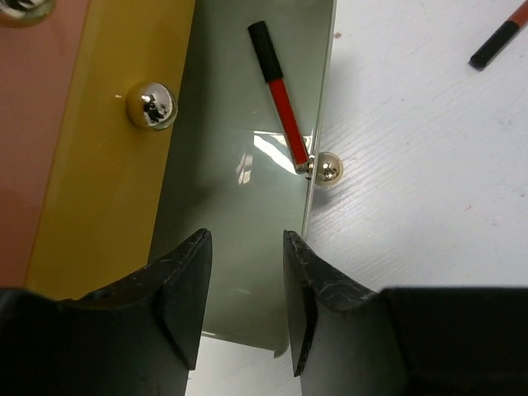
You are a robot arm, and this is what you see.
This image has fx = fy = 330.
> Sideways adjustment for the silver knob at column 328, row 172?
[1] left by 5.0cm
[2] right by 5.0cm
2
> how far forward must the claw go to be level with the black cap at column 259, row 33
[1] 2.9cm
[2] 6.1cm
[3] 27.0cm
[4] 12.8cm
4
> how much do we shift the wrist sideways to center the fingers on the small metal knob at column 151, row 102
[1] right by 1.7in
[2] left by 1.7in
2
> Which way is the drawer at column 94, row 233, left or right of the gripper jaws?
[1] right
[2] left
2
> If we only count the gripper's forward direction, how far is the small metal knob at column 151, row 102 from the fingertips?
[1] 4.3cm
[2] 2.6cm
1
